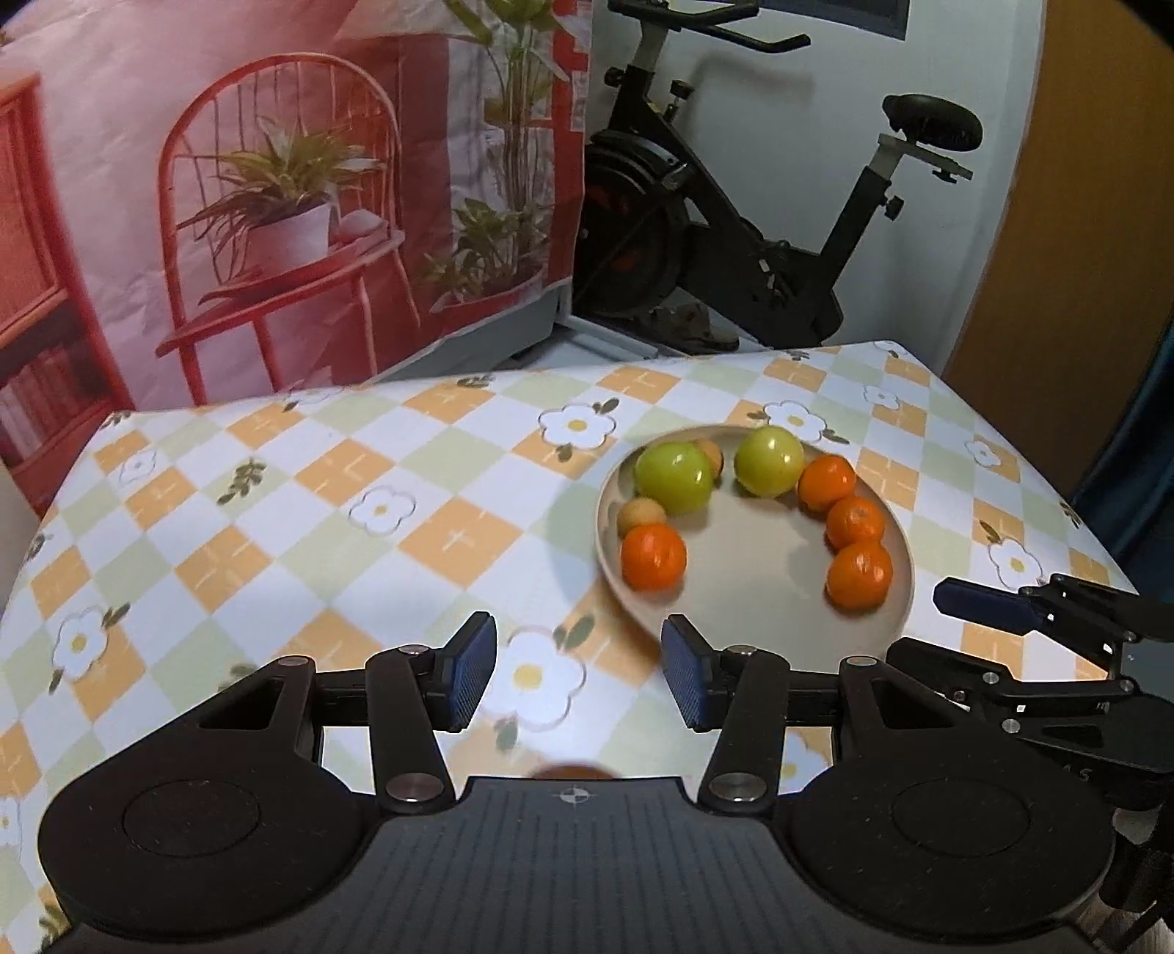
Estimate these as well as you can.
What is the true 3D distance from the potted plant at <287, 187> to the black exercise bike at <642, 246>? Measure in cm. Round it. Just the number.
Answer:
86
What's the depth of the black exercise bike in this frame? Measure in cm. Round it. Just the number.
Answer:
124
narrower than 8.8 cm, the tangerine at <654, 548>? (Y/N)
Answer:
Y
